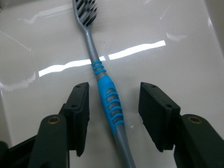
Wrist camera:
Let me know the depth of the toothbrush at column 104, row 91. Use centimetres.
9.0 centimetres.

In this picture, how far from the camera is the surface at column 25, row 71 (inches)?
4.5 inches.

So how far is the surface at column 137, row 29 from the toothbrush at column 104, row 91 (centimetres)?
6.3 centimetres.

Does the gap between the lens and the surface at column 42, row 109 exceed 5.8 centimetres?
Yes.

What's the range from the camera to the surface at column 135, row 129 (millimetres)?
116 millimetres.

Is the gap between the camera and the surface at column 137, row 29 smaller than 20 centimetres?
Yes.

